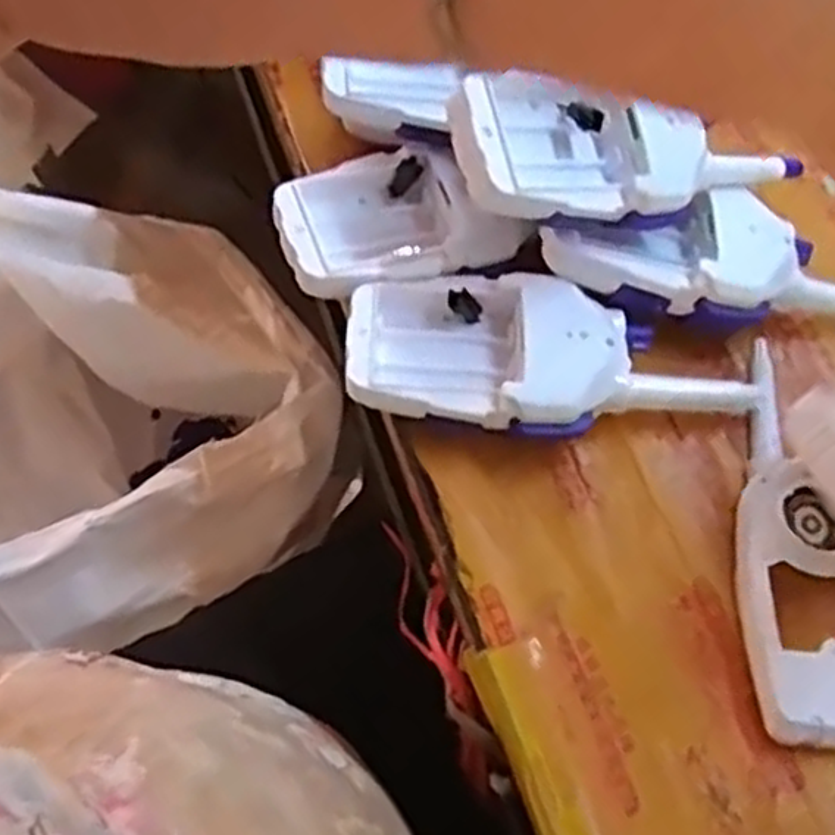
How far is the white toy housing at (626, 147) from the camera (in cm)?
39.4
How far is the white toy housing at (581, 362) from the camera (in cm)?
39.8
